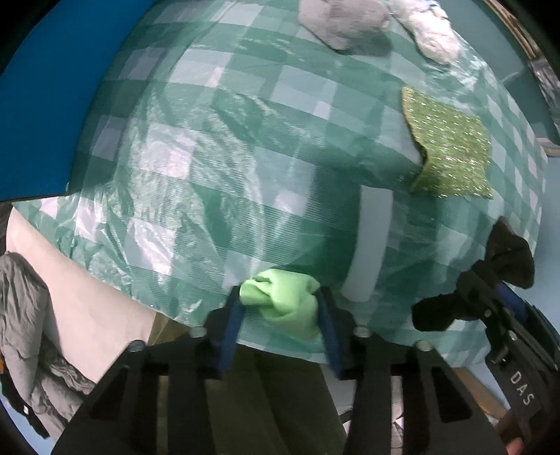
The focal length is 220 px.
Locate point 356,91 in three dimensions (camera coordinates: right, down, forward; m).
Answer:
(0.040, -0.075, 0.087)

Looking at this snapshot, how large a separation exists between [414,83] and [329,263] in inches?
4.85

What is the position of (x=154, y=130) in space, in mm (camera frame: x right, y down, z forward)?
(-62, -53, 85)

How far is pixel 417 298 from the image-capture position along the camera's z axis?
11.0 cm

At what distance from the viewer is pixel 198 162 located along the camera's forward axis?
0.090 meters

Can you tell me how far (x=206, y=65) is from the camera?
81mm

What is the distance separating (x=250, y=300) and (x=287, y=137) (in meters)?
0.077

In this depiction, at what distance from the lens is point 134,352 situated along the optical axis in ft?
0.188

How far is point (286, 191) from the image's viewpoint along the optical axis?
9.5cm

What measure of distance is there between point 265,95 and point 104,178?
3.79 inches

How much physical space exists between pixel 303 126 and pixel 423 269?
0.345ft

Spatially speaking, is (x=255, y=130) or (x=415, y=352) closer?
(x=415, y=352)

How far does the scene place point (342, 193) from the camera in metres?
0.097

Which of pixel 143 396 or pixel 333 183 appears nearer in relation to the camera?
pixel 143 396

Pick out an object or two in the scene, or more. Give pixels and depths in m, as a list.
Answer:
- checked tablecloth (210,147): 0.089 m
- white tube (371,242): 0.102 m

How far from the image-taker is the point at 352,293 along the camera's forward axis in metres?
0.106

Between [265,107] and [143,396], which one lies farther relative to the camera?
[265,107]

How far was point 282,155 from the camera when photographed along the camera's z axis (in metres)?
0.092
